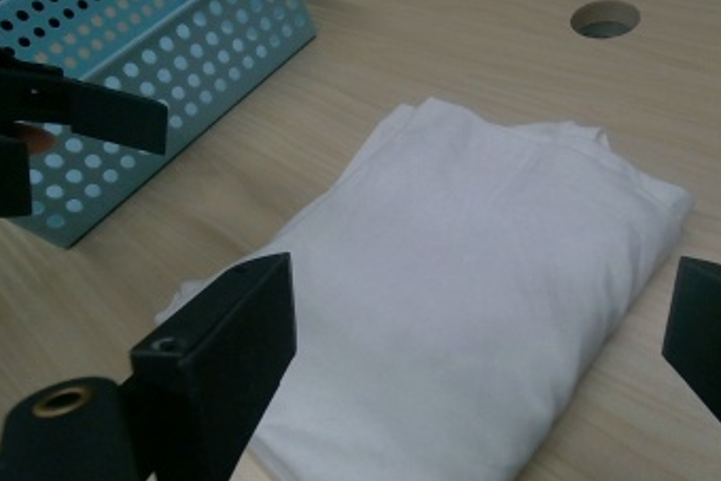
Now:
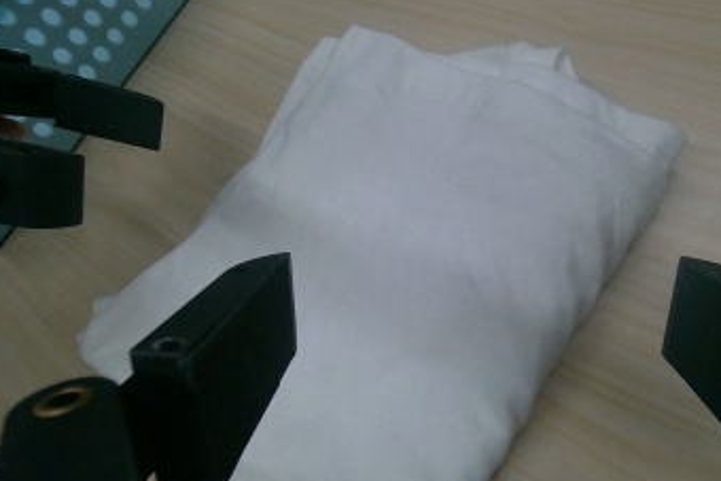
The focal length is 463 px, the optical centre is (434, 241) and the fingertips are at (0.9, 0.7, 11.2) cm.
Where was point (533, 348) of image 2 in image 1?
[574, 343]
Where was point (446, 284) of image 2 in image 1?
[500, 293]
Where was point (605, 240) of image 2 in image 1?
[633, 266]
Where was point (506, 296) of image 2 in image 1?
[552, 303]
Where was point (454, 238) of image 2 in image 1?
[509, 257]
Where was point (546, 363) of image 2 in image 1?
[582, 359]
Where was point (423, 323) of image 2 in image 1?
[478, 322]
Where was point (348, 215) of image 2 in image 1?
[417, 234]
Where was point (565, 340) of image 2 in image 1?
[598, 345]
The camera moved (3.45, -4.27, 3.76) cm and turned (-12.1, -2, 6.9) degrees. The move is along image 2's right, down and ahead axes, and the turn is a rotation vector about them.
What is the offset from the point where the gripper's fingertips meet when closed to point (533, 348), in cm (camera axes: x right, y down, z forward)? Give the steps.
In image 1: (574, 343)
Lens distortion: small
Without the rotation = (574, 343) rotated by (12.1, 2, -6.9) degrees = (594, 226)
Disparity in y = 226 − 348 = -122 px
Pixels from centre = 226 − 241 = -15 px
Depth = (focal length × move down − pixels from centre × move ahead) / disparity = (463 × (-4.27) − (-15) × 3.76) / (-122) = (-1977.01 − (-56.4)) / (-122) = -1920.61 / (-122) = 15.7 cm
Right of the camera = (x − centre x) × depth / focal length = (533 − 434) × 15.7 / 463 = 3.4 cm
Down from the camera = (y − centre y) × depth / focal length = (348 − 241) × 15.7 / 463 = 3.6 cm
From the fingertips = (right, down, depth) − fingertips = (3.4, 3.6, 15.7) − (0.9, 0.7, 11.2) = (2.5, 2.9, 4.5) cm
Would the fingertips close on that exact spot? no
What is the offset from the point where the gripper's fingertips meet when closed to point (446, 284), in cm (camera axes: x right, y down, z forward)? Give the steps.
In image 1: (500, 293)
Lens distortion: small
Without the rotation = (500, 293) rotated by (12.1, 2, -6.9) degrees = (517, 186)
Disparity in y = 186 − 284 = -98 px
Pixels from centre = 186 − 241 = -55 px
Depth = (focal length × move down − pixels from centre × move ahead) / disparity = (463 × (-4.27) − (-55) × 3.76) / (-98) = (-1977.01 − (-206.8)) / (-98) = -1770.21 / (-98) = 18.1 cm
Right of the camera = (x − centre x) × depth / focal length = (446 − 434) × 18.1 / 463 = 0.5 cm
Down from the camera = (y − centre y) × depth / focal length = (284 − 241) × 18.1 / 463 = 1.7 cm
From the fingertips = (right, down, depth) − fingertips = (0.5, 1.7, 18.1) − (0.9, 0.7, 11.2) = (-0.4, 1.0, 6.9) cm
Would the fingertips close on that exact spot? no
